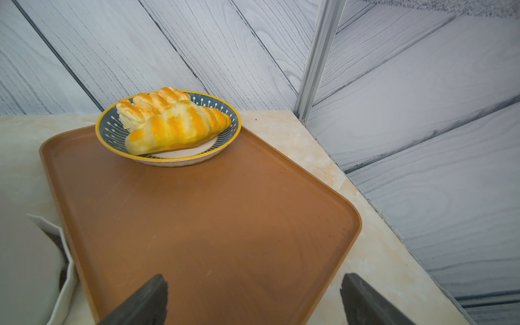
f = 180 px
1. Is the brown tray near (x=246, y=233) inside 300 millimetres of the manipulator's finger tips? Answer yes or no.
Yes.
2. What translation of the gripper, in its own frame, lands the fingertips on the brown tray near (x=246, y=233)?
Left by 12 millimetres, down by 61 millimetres, forward by 93 millimetres.
